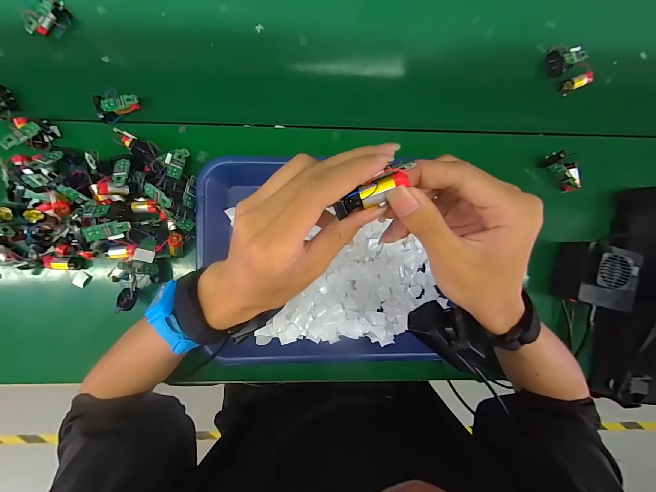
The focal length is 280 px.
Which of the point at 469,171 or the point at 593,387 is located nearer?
the point at 469,171

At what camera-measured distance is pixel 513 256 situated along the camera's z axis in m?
0.165

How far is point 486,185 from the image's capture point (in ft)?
0.510

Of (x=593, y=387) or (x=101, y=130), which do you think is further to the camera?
(x=593, y=387)

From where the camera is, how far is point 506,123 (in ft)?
1.512

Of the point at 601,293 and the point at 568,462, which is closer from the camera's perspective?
the point at 568,462

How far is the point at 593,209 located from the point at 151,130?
0.618 meters

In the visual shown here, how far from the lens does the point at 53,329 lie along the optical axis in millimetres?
374

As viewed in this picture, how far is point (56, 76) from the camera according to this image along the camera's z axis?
14.45 inches

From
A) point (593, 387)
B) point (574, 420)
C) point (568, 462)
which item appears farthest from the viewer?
point (593, 387)

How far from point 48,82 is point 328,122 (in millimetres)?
384

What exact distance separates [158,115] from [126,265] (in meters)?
0.202

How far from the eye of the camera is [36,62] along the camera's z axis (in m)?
0.371

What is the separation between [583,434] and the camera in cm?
26.1

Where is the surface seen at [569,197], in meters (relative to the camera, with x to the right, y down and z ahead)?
(0.356, -0.072, 0.414)

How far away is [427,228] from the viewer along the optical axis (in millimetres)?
163

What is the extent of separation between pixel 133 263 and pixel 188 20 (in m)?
0.323

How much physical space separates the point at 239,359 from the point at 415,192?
296mm

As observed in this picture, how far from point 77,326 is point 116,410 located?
19.3cm

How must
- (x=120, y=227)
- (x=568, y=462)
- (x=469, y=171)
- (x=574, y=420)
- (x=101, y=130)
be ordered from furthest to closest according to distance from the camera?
(x=101, y=130) > (x=120, y=227) > (x=574, y=420) > (x=568, y=462) > (x=469, y=171)

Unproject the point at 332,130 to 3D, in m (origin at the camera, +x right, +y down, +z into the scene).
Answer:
(0.005, -0.157, 0.380)

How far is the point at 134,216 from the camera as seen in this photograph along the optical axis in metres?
0.349

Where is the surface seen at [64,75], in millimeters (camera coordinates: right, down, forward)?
(-345, -223, 367)
